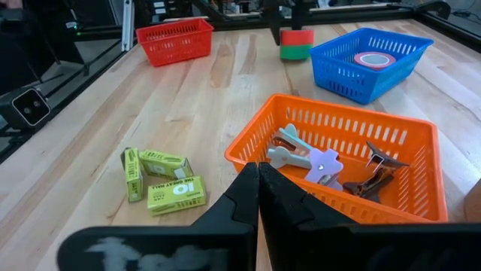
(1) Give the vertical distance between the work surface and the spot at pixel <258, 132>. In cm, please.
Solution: ~4.3 cm.
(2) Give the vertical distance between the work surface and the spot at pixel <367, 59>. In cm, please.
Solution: ~2.8 cm.
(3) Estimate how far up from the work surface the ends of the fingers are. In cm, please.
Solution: ~11.3 cm.
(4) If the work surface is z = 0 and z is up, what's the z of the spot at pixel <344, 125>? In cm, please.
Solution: ~4.0 cm.
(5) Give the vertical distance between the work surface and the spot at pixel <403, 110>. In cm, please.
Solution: ~0.0 cm.
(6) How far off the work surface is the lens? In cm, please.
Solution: ~19.6 cm.
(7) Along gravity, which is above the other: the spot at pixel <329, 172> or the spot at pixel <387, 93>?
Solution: The spot at pixel <329, 172>.
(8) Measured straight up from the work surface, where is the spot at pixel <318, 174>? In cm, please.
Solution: ~3.5 cm.
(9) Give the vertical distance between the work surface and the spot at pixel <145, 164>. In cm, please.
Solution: ~1.9 cm.
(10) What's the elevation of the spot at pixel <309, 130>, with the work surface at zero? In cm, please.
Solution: ~2.5 cm.
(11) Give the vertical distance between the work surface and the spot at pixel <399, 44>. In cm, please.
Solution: ~4.0 cm.
